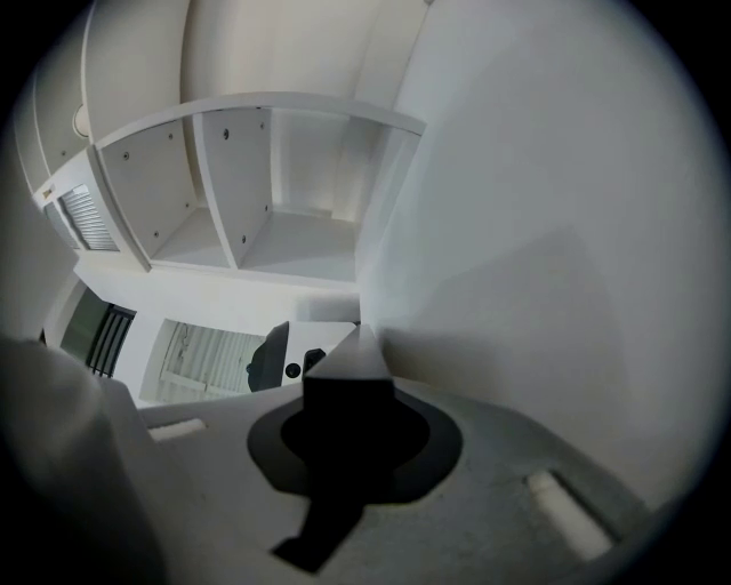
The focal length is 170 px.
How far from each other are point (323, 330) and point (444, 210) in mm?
645

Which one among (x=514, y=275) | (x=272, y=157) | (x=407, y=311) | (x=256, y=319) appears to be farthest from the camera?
(x=256, y=319)

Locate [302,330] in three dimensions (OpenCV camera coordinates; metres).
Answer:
(-0.244, 0.160, 0.661)

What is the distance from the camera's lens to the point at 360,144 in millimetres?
308

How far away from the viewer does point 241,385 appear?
3071 mm

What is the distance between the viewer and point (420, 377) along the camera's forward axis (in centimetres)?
12.3

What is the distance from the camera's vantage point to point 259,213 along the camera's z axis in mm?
332

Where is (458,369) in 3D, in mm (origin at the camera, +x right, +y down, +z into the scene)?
(56, 46, 89)

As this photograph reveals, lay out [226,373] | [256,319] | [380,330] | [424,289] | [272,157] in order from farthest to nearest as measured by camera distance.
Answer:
[226,373] → [256,319] → [272,157] → [380,330] → [424,289]

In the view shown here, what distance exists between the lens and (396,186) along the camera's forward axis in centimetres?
18.9

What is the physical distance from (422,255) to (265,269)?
28.0 cm

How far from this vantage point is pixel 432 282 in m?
0.12

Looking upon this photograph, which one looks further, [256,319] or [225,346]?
[225,346]

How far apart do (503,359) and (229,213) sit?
13.66 inches

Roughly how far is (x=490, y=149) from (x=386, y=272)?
164mm

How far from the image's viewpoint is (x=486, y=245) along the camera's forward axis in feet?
0.26

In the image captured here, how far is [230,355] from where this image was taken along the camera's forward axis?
8.817ft

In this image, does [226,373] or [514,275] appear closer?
[514,275]

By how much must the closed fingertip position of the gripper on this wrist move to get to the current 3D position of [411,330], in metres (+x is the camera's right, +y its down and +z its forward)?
(0.049, -0.018, 0.039)

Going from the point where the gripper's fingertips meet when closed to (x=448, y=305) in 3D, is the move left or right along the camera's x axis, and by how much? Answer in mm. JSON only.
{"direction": "right", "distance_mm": 62}

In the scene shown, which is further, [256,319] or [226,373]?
[226,373]

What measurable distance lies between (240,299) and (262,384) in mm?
568

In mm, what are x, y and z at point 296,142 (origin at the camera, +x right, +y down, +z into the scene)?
(-152, -339, 307)

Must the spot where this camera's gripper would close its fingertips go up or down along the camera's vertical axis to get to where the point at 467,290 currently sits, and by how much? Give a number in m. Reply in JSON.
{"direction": "up", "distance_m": 0.053}

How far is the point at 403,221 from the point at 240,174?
0.894 ft

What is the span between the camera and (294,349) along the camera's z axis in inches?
23.42

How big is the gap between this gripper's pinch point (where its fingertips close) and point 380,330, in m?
0.11
